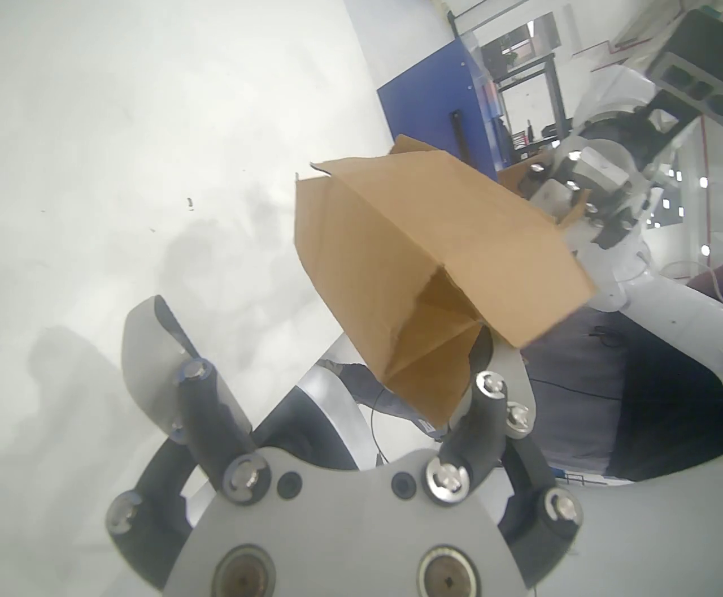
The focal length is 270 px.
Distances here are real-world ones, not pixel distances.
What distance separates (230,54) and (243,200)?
0.580ft

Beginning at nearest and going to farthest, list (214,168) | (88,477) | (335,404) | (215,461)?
(215,461)
(88,477)
(214,168)
(335,404)

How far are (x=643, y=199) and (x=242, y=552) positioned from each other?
30.4cm

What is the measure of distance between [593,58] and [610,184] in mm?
7975

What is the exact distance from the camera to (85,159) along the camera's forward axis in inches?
7.10

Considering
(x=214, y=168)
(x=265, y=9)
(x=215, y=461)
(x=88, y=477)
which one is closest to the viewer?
(x=215, y=461)

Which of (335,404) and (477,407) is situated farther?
(335,404)

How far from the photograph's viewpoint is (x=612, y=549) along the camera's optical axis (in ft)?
0.801

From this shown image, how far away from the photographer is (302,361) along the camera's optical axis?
317 millimetres

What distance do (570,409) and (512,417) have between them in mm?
639

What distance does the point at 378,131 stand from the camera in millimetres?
563

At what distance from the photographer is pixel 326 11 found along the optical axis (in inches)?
18.32

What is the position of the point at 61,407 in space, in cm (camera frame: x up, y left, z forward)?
(-6.8, 18.2, 15.5)

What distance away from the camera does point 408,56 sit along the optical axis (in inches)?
115.02

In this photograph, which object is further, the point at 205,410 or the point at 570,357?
the point at 570,357

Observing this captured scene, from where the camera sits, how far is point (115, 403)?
0.584 feet

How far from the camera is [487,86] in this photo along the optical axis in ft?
2.747

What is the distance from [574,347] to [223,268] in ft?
2.289

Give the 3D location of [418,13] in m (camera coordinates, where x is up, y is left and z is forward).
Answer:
(4.017, -0.951, 3.549)

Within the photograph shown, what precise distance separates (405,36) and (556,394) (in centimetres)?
403.1

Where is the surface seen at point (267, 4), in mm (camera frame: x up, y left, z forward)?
(410, 118, 348)

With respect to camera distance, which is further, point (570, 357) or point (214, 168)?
point (570, 357)

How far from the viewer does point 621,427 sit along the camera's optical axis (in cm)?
48.8
